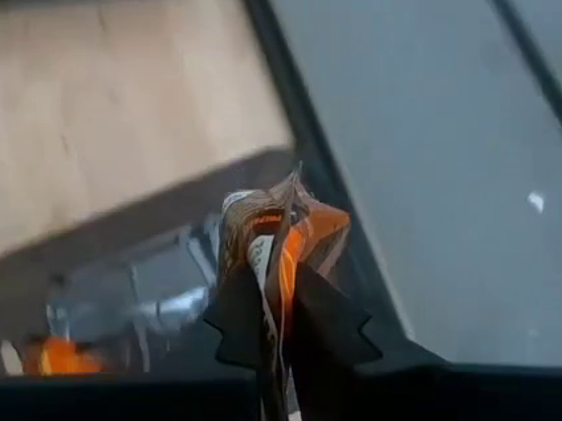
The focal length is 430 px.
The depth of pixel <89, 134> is 12.0 inches.
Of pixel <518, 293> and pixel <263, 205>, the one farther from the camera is pixel <518, 293>.
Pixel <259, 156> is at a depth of 9.5 inches.
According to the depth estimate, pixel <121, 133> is 12.2 inches from the camera.
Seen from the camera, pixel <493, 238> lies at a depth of 13.5 inches.
